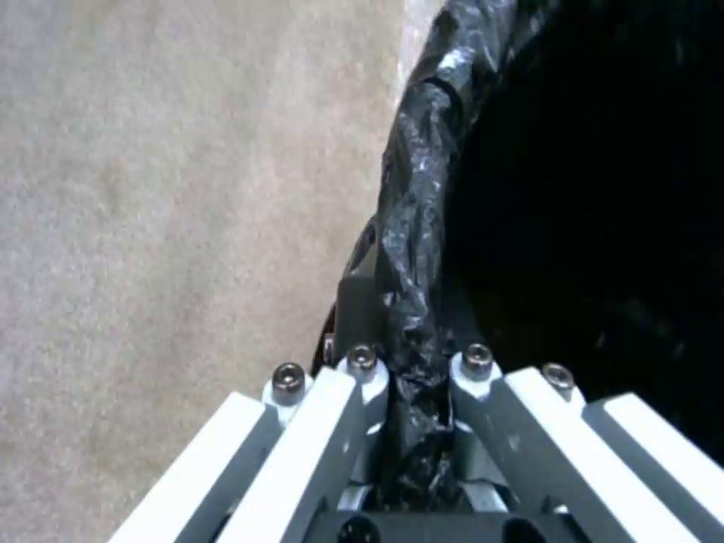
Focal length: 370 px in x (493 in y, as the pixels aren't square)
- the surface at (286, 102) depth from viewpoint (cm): 42.0
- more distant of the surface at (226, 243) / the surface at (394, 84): surface at (394, 84)
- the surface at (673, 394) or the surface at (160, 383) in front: surface at (673, 394)
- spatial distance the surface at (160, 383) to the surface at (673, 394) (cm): 36.0
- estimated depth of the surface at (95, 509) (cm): 27.0
